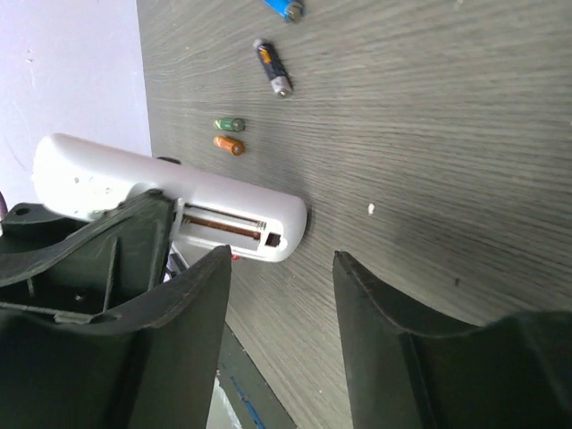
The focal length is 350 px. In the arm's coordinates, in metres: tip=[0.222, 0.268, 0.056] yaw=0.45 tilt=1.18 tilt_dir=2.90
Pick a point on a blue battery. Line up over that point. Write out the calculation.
Blue battery: at (292, 15)
Where the gripper would land: (358, 242)
Offset right in the picture ≈ -0.047 m
Offset up in the picture ≈ 0.109 m
Picture right, in the arm's axes = (cos(yaw), sin(yaw)) = (cos(0.45), sin(0.45)) = (0.900, 0.435)
Picture up, in the arm's axes = (-sin(yaw), cos(yaw)) = (-0.435, 0.900)
Move = offset right * picture right + offset up * picture up = -0.047 * (0.900, 0.435) + 0.109 * (-0.435, 0.900) = (-0.090, 0.078) m
Target = tip + move = (0.222, 0.268) + (-0.090, 0.078) = (0.132, 0.346) m
Length of the move = sqrt((-0.090)^2 + 0.078^2) = 0.119 m
Lined up before the move (within 0.02 m)? 0.119 >= 0.02, so no
